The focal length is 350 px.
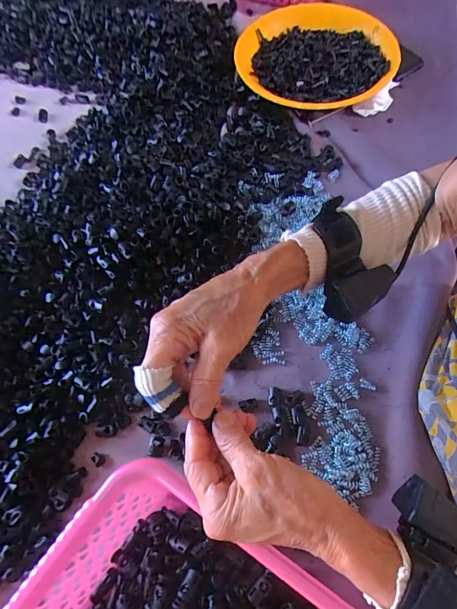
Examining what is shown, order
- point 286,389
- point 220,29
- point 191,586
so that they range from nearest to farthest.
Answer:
1. point 191,586
2. point 286,389
3. point 220,29

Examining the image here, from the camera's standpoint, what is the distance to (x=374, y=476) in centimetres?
31.1

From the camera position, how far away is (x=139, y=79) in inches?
23.83

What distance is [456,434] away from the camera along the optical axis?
0.280 metres

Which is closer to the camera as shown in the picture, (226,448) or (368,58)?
(226,448)

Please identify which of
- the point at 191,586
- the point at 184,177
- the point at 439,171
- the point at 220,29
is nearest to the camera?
the point at 191,586

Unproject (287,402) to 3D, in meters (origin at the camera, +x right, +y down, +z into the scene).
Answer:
(0.067, 0.108, 0.361)

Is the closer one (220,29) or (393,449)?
(393,449)

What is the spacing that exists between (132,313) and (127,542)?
0.232m

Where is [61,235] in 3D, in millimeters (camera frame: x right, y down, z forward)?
(-187, -76, 465)

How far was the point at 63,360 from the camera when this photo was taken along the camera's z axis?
42.4cm

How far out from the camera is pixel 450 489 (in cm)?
28.7

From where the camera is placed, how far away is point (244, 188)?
492 millimetres

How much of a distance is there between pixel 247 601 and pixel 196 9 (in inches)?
33.16

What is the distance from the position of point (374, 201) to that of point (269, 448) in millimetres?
260

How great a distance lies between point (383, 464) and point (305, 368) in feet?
0.413

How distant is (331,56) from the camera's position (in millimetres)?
558

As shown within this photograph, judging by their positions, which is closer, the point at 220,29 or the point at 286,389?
the point at 286,389

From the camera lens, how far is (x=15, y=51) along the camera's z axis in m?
0.731

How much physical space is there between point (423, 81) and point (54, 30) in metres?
0.631

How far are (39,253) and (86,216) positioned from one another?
6.9 cm

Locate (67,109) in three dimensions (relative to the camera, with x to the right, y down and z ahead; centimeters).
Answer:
(-24.4, -30.6, 65.3)

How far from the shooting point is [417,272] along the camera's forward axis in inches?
15.60
